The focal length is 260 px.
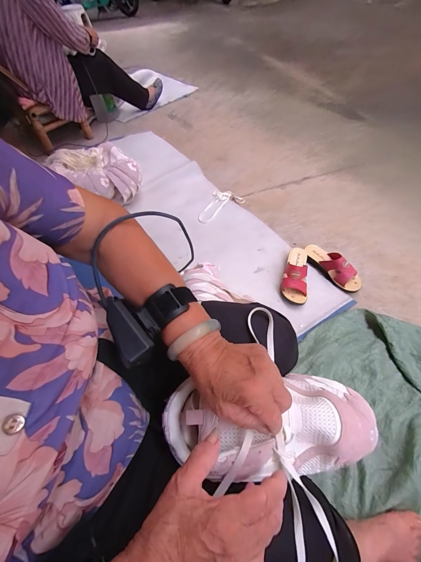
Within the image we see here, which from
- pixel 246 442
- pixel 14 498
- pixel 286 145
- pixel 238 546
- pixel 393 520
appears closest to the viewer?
pixel 14 498

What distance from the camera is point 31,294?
200mm

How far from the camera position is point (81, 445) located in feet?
0.847

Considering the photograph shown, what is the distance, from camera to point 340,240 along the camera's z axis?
1.052m

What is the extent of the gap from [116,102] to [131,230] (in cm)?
186.7

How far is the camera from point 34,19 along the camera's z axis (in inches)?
43.83

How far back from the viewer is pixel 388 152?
4.716ft

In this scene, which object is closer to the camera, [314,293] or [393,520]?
[393,520]

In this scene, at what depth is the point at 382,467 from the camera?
23.99 inches

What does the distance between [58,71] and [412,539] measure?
80.53 inches

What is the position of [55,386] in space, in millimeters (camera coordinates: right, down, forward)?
(-124, 84, 210)

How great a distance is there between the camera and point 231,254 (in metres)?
1.040

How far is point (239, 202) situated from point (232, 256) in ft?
1.043

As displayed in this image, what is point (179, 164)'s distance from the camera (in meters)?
1.376

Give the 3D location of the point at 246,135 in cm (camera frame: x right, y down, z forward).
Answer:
(21.0, -84.5, 151.9)

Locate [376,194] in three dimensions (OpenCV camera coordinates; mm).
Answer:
(772, -401, 1216)

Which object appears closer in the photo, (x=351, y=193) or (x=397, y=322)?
(x=397, y=322)

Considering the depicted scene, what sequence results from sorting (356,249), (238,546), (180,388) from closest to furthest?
(238,546), (180,388), (356,249)

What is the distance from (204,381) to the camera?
10.11 inches

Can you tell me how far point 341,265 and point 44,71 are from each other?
1.588 metres

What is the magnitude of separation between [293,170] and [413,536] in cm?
134.9

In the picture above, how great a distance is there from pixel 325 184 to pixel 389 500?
1.177 metres

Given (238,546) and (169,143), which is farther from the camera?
(169,143)
